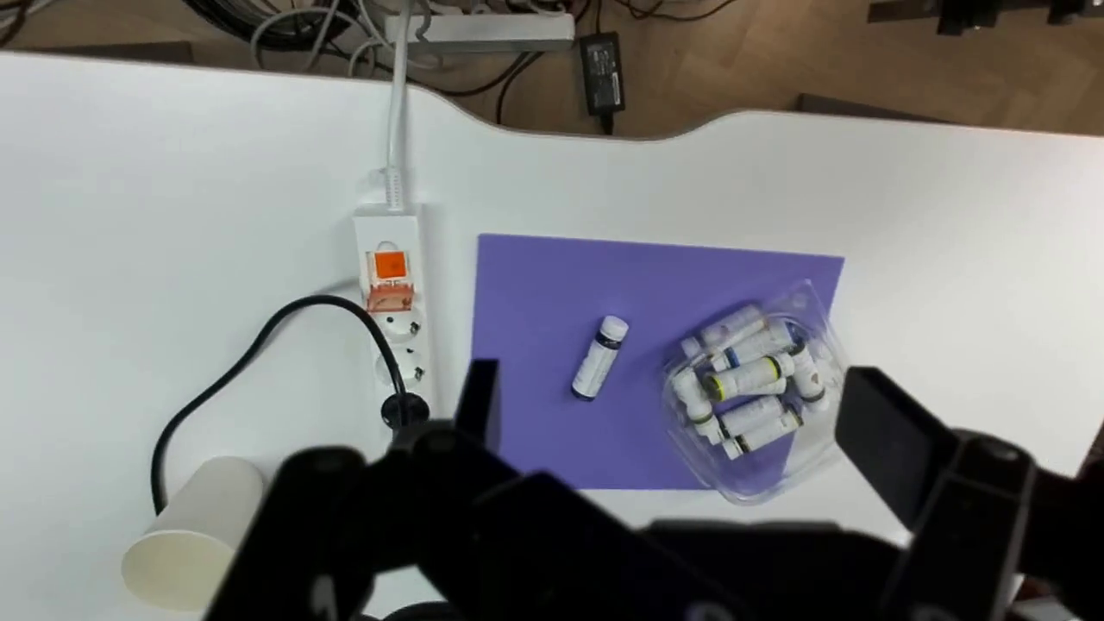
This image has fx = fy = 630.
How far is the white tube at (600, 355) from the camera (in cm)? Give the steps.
Actual span ≈ 8.3 cm
Opposite edges: (580, 398), (618, 318)
Apparent span = √((618 − 580)² + (398 − 318)²) = 89 px
Distance = focal length × actual span / apparent span = 630 × 8.3 / 89 = 58.8 cm
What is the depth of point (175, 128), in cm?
45.3
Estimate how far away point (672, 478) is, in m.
0.652
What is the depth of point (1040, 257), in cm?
59.9
